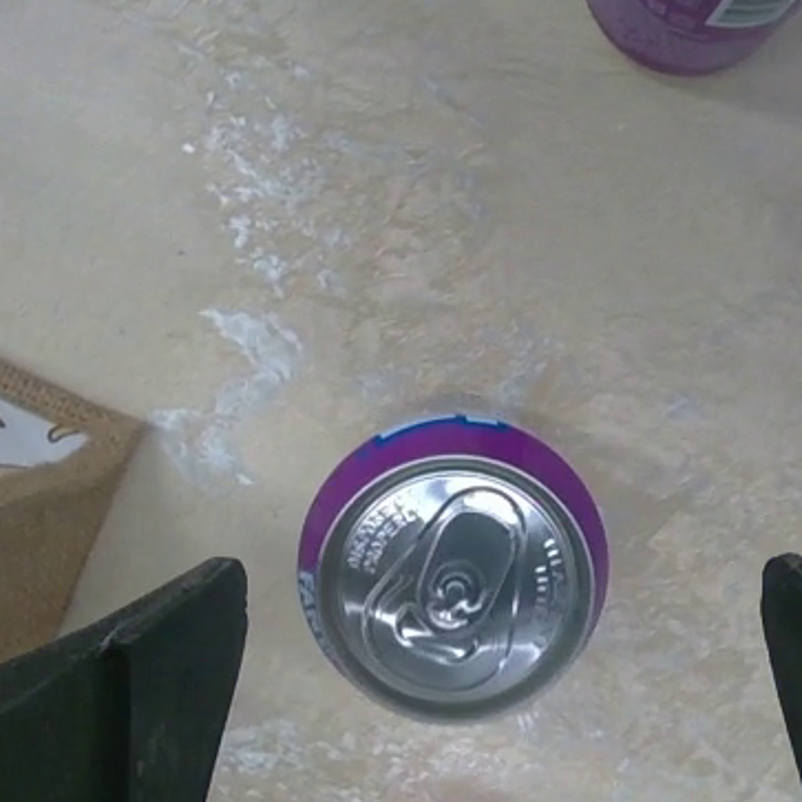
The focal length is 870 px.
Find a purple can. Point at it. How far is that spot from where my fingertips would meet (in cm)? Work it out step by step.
Where the fingertips would meet: pixel (502, 572), depth ≈ 15.0 cm
Purple can: pixel (454, 544), depth ≈ 16.8 cm
Forward = object depth − fingertip depth = 16.8 − 15.0 = 1.8 cm
Right of the fingertips ≈ -1.0 cm
Down from the fingertips ≈ -0.3 cm
Distance = √(forward² + right² + down²) = √(1.8² + (-1.0)² + (-0.3)²) = 2.1 cm
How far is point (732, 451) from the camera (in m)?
0.286
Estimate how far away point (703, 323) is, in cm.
27.9
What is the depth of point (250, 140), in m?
0.262
